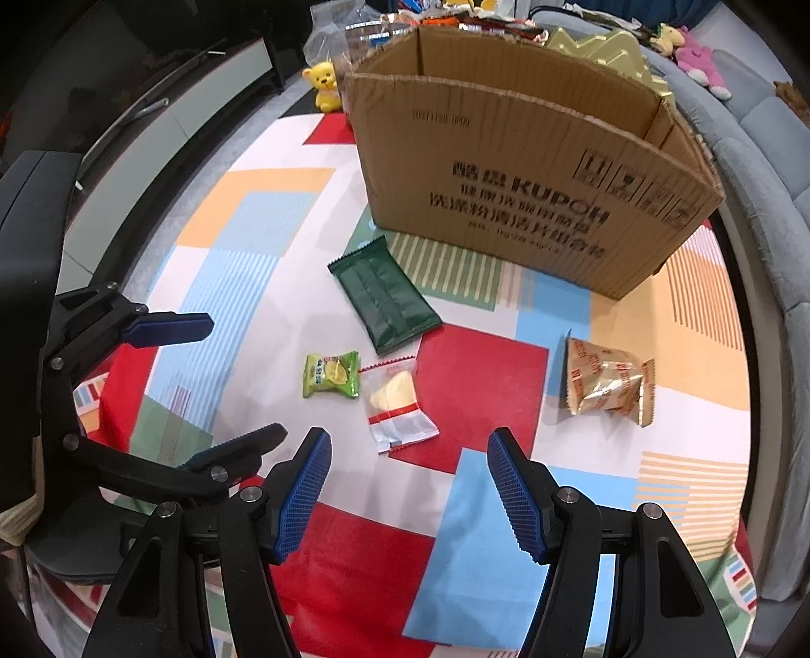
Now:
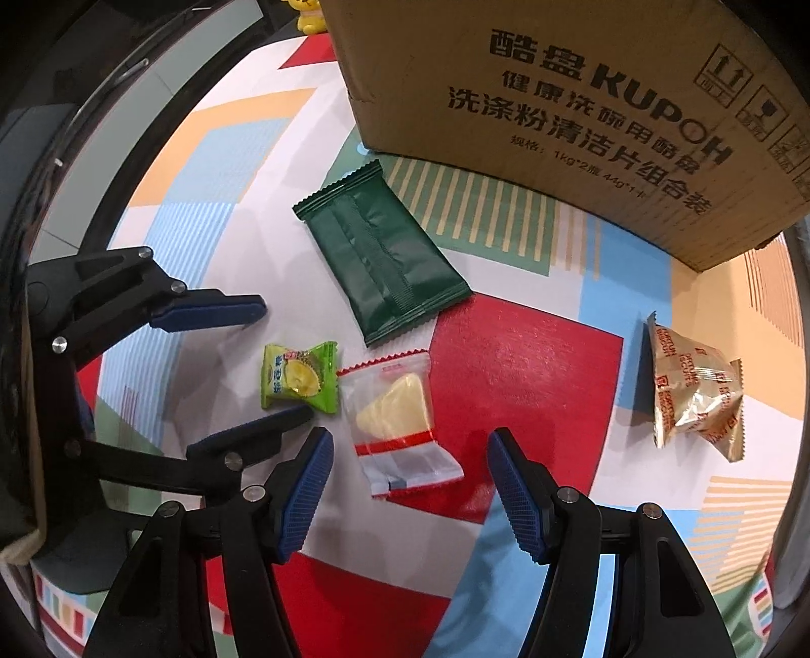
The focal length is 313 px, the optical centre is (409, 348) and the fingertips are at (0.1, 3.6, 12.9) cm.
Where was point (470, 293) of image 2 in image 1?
[442, 323]
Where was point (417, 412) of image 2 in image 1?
[409, 394]
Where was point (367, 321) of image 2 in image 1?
[377, 340]
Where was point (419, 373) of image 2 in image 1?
[410, 371]
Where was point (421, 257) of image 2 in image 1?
[412, 301]
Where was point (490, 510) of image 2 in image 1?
[459, 462]
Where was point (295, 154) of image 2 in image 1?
[324, 224]
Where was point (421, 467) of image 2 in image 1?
[412, 429]
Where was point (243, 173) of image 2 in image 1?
[284, 234]
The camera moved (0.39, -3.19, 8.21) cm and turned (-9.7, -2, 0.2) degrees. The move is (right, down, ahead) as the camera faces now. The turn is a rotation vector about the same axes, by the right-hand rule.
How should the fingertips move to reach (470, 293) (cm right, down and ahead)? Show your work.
Match in image 1: (442, 323)
Lens distortion: small
With the camera's turn undone = (442, 323) rotated by (9.7, 2, -0.2) degrees = (454, 268)
Shift in y = 268 - 293 = -25 px
Pixels from centre = 268 - 348 = -80 px
Depth = (focal length * move down - pixels from centre * move ahead) / shift = (313 * (-3.19) - (-80) * 8.21) / (-25) = (-998.47 - (-656.8)) / (-25) = -341.67 / (-25) = 13.7 cm
Right of the camera = (x - centre x) * depth / focal length = (470 - 409) * 13.7 / 313 = 2.7 cm
Down from the camera = (y - centre y) * depth / focal length = (293 - 348) * 13.7 / 313 = -2.4 cm
From the fingertips = (right, down, depth) - fingertips = (2.7, -2.4, 13.7) - (0.1, 3.6, 12.9) = (2.6, -6.0, 0.8) cm
Between the fingers? no
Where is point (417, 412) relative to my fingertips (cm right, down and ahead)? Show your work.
Match in image 1: (409, 394)
Lens distortion: small
With the camera's turn undone = (409, 394) rotated by (9.7, 2, -0.2) degrees = (420, 341)
Shift in y = 341 - 412 = -71 px
Pixels from centre = 341 - 348 = -7 px
Depth = (focal length * move down - pixels from centre * move ahead) / shift = (313 * (-3.19) - (-7) * 8.21) / (-71) = (-998.47 - (-57.47)) / (-71) = -941 / (-71) = 13.3 cm
Right of the camera = (x - centre x) * depth / focal length = (417 - 409) * 13.3 / 313 = 0.3 cm
Down from the camera = (y - centre y) * depth / focal length = (412 - 348) * 13.3 / 313 = 2.7 cm
From the fingertips = (right, down, depth) - fingertips = (0.3, 2.7, 13.3) - (0.1, 3.6, 12.9) = (0.2, -0.9, 0.4) cm
Between the fingers? maybe
